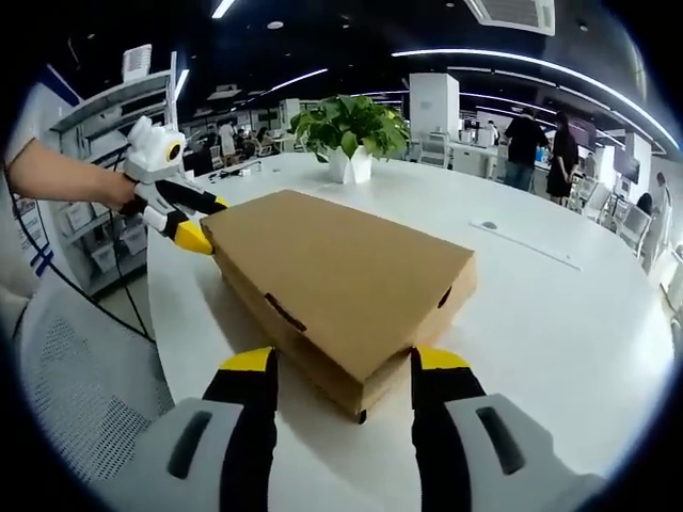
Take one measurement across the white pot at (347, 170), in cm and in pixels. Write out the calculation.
Physical span ≈ 13.9 cm
Edge pixels: (330, 167), (372, 163)
Span in the image = sqrt((372 - 330)^2 + (167 - 163)^2) = 42 px
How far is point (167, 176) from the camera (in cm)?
22.5
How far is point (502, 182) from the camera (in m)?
2.19
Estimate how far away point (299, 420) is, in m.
0.14
